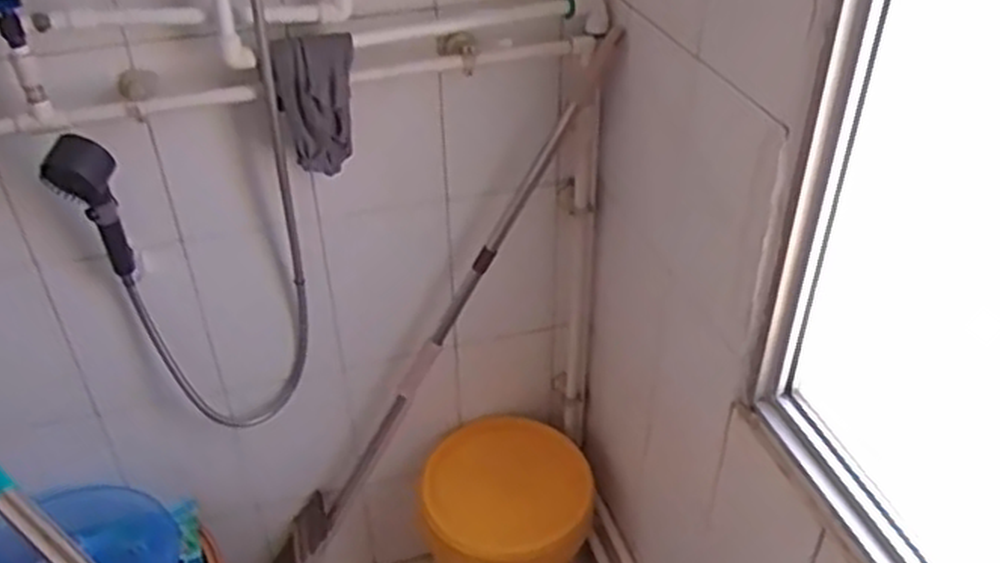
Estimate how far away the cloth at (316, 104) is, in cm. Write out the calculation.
Endpoints: (310, 34), (317, 173)
Real size ~ 17.2 cm
Size in pixels = sqrt((317 - 310)**2 + (173 - 34)**2) = 139 px
Focal length ~ 860 px
Distance = focal length * real size / size in pixels = 860 * 17.2 / 139 = 106.4 cm
